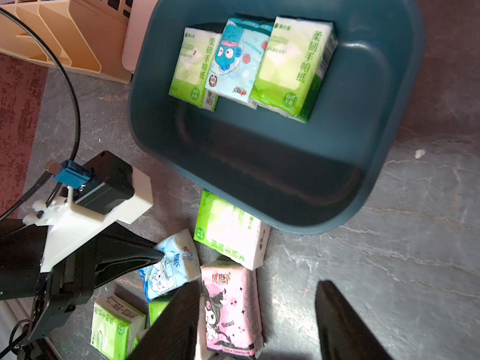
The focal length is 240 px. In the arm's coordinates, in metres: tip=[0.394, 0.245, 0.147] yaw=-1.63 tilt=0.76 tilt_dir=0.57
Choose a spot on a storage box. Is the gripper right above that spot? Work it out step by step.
Storage box: at (249, 157)
Spot straight below the gripper: (329, 240)
Gap right in the picture ≈ -0.076 m
Gap up in the picture ≈ 0.073 m
Picture right, in the arm's axes = (cos(yaw), sin(yaw)) = (cos(-1.63), sin(-1.63)) = (-0.059, -0.998)
Picture up, in the arm's axes = (-sin(yaw), cos(yaw)) = (0.998, -0.059)
Move = gap right × picture right + gap up × picture up = -0.076 × (-0.059, -0.998) + 0.073 × (0.998, -0.059) = (0.077, 0.072) m
Target = tip + move = (0.394, 0.245) + (0.077, 0.072) = (0.471, 0.317) m
Distance to move = √(0.077² + 0.072²) = 0.105 m
Lined up (within 0.02 m)? 0.105 ≥ 0.02, so no
